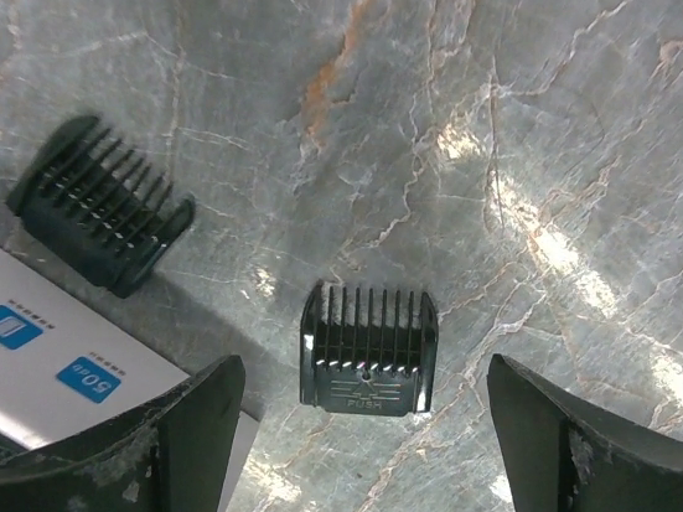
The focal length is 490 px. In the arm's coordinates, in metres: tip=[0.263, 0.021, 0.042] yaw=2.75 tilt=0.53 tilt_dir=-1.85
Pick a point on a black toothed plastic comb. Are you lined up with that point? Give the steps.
Black toothed plastic comb: at (89, 198)
Where the gripper would land: (371, 330)
Error right in the image ≈ -0.093 m
Error up in the image ≈ 0.048 m
Image right, in the arm's axes = (cos(yaw), sin(yaw)) = (cos(2.75), sin(2.75)) = (-0.924, 0.382)
Image up, in the arm's axes = (-sin(yaw), cos(yaw)) = (-0.382, -0.924)
Move = error right * image right + error up * image up = -0.093 * (-0.924, 0.382) + 0.048 * (-0.382, -0.924) = (0.068, -0.080) m
New position = tip + move = (0.263, 0.021) + (0.068, -0.080) = (0.331, -0.059) m
Distance to move = sqrt(0.068^2 + (-0.080)^2) = 0.105 m
Lined up (within 0.02 m)? 0.105 >= 0.02, so no
